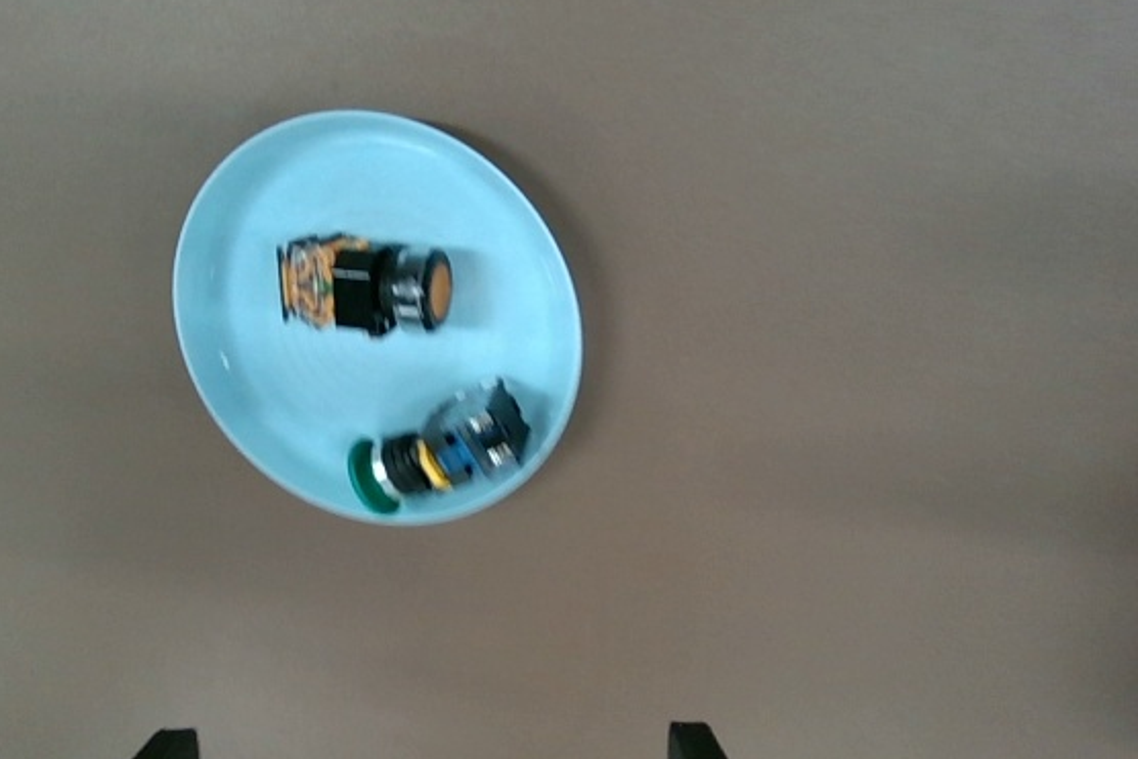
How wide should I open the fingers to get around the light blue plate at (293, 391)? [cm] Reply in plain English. To fit around the light blue plate at (293, 391), the fingers should spread 18.6 cm.
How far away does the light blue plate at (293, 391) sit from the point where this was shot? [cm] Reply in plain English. The distance from the camera to the light blue plate at (293, 391) is 38.4 cm.
